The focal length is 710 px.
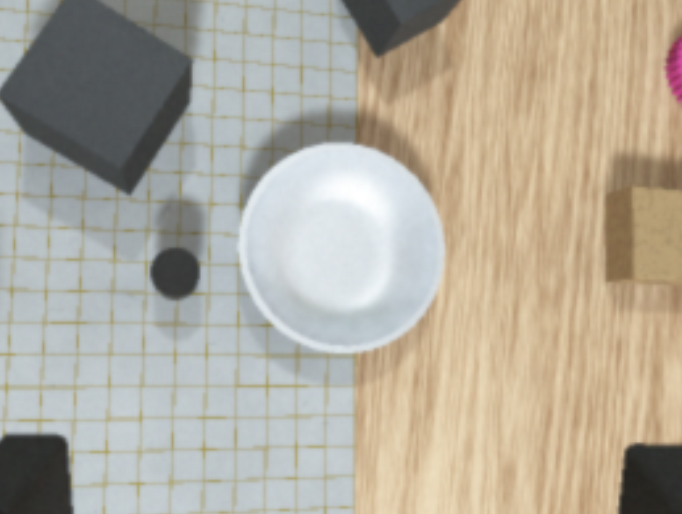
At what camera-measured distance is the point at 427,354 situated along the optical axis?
34.7 cm

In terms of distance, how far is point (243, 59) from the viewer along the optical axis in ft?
1.117

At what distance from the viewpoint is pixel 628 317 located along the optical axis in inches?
14.70

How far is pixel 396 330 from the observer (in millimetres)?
316

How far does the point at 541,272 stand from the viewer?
0.365 metres

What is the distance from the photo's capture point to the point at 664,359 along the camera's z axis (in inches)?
14.77

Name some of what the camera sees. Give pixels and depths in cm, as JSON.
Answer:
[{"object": "bowl", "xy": [341, 249], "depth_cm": 33.6}, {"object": "cap", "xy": [175, 272], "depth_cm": 29.3}, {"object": "block", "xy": [98, 90], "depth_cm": 27.2}]

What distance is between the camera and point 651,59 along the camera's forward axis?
1.295 ft

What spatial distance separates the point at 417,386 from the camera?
344mm
